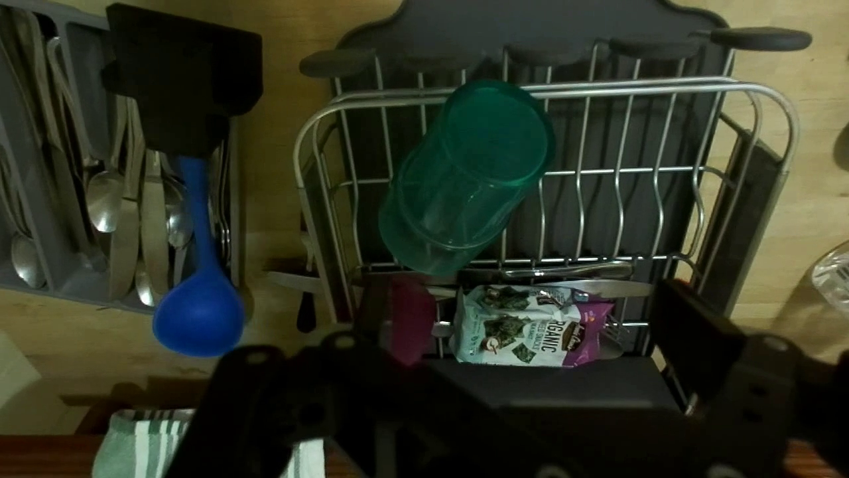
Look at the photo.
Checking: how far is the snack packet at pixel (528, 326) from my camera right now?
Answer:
approx. 43.7 cm
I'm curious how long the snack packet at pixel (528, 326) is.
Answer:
approx. 13.6 cm
